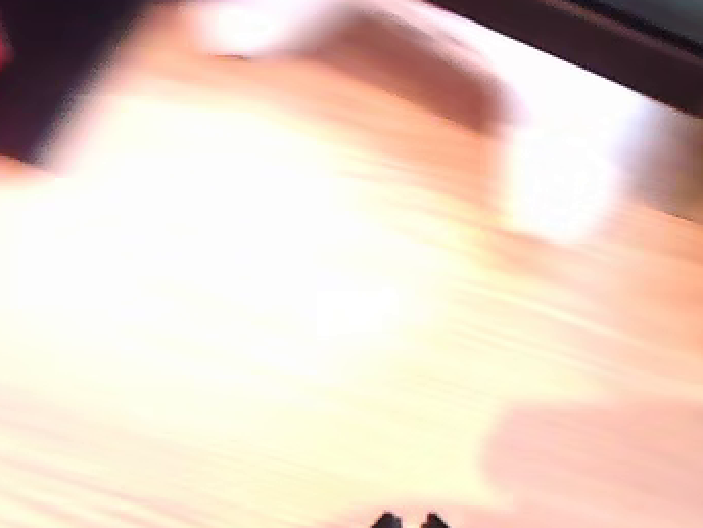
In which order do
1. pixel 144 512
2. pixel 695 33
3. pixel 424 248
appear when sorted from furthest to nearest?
pixel 424 248 > pixel 144 512 > pixel 695 33

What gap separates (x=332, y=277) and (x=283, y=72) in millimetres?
84

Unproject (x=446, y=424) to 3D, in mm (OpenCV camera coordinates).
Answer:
(31, 53, 302)

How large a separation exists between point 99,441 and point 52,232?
73mm

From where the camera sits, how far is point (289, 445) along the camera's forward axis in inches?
11.52

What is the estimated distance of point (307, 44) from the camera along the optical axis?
1.182 feet

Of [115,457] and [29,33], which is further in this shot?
[29,33]

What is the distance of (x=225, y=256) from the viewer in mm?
318

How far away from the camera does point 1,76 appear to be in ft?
1.078

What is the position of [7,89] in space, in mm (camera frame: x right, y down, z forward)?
(-116, -58, 327)

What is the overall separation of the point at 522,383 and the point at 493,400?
0.48 inches

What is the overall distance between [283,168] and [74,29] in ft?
0.285

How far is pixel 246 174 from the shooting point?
0.333 metres

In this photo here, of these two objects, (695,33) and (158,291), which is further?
(158,291)

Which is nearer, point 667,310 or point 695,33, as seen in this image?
point 695,33

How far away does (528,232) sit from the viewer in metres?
0.331

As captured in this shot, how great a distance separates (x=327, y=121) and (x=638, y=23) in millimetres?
152

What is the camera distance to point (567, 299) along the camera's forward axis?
32.8cm

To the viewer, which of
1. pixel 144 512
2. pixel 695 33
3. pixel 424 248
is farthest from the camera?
pixel 424 248

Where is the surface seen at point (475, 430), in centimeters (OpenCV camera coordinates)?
(4.1, 5.5, 30.2)

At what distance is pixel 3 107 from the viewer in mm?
324

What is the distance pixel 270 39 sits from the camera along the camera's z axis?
35.5cm

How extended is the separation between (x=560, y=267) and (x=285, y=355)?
105 millimetres
